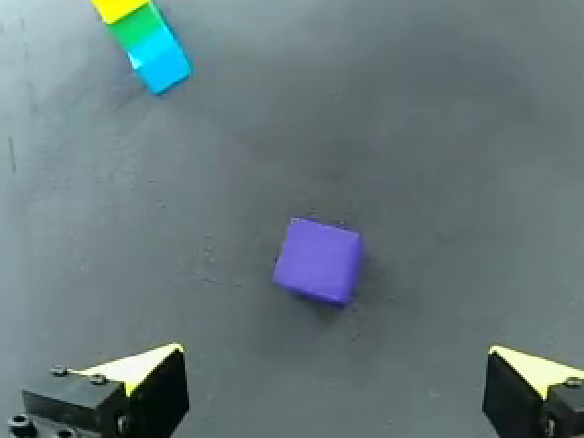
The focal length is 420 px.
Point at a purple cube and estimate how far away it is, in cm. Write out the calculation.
Location: (321, 256)
Endpoints: (282, 252), (357, 270)
Size in the image = √((357 - 282)² + (270 - 252)²) = 77 px
True size ≈ 3.3 cm
Depth = focal length · true size / size in the image = 420 · 3.3 / 77 = 18.0 cm
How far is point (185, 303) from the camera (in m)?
0.202
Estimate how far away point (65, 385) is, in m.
0.065
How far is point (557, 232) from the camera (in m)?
0.193
